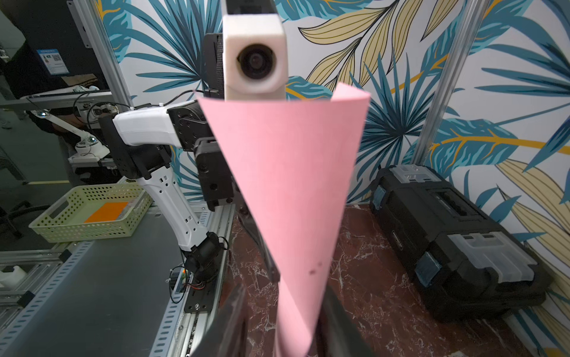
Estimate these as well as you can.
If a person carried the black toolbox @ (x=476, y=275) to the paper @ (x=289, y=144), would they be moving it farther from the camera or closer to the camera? closer
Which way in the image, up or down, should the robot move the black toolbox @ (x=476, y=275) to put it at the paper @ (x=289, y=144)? up
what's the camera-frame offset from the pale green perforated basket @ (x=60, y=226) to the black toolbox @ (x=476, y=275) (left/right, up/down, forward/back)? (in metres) 1.114 to the right; 0.031 down; 0.257 back
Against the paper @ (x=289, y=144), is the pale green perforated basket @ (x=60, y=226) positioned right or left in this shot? left
